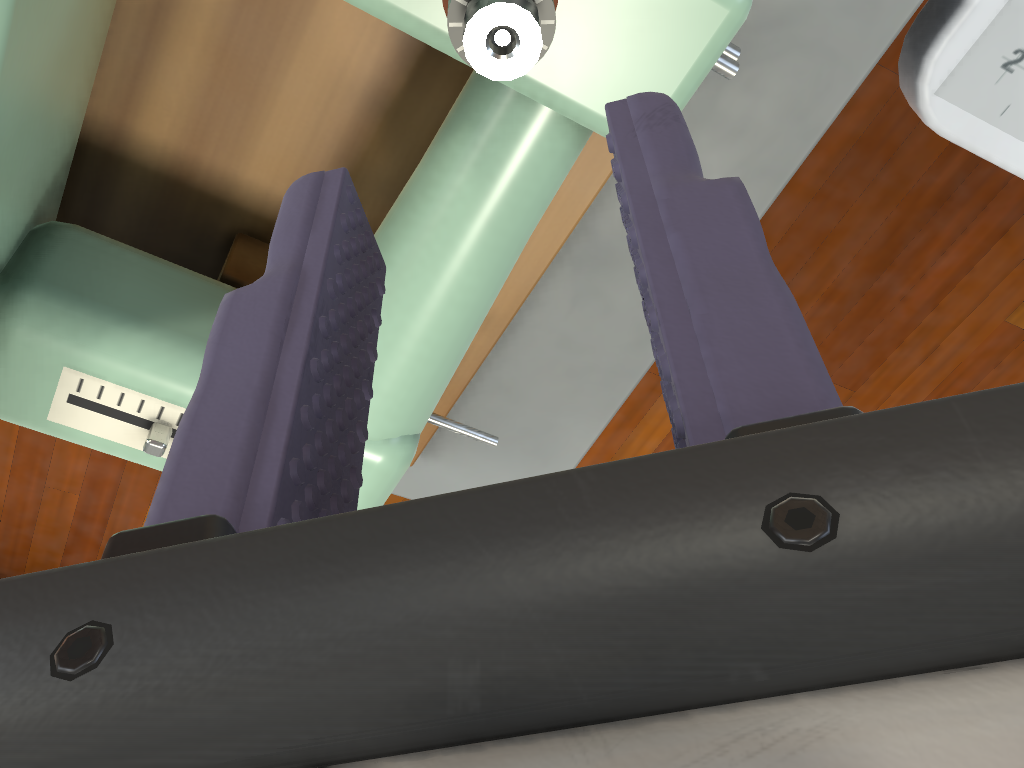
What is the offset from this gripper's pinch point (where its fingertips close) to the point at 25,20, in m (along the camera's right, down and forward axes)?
(-0.124, -0.064, 0.097)

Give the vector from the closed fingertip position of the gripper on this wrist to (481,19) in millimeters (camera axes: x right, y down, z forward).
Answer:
(-3, -54, 69)

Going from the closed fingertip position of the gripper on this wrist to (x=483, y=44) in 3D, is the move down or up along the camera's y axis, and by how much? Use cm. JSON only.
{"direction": "up", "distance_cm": 5.0}

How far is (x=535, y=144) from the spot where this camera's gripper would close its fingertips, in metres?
0.162

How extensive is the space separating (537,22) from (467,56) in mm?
18

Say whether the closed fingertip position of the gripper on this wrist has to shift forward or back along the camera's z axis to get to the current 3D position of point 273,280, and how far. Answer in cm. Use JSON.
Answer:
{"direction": "back", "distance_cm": 2.7}

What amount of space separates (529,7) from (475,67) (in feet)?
0.061

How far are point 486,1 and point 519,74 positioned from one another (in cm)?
1.8

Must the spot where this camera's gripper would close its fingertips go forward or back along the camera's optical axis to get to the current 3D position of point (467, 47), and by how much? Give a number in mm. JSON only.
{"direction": "forward", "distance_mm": 73}

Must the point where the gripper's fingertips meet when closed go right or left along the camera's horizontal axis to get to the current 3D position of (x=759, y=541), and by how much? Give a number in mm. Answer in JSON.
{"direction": "right", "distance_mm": 19}

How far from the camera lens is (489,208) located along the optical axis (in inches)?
12.50

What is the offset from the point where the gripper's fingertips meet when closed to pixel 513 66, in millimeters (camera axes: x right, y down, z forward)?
(4, -46, 77)

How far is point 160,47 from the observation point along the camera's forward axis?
14.66 inches

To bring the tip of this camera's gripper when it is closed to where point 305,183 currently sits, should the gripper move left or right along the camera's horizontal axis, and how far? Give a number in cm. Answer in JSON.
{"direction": "left", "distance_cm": 2.8}

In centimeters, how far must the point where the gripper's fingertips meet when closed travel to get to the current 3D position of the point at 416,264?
18.6

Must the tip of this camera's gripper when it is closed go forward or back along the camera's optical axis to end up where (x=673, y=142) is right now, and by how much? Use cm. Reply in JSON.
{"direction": "back", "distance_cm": 2.4}

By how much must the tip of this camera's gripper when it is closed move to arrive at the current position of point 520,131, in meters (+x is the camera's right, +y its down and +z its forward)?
(0.006, -0.050, 0.152)

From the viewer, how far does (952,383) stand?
1508mm

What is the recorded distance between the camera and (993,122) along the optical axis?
41.6 centimetres

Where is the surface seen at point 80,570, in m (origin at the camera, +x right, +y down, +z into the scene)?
(-0.033, 0.014, 0.073)
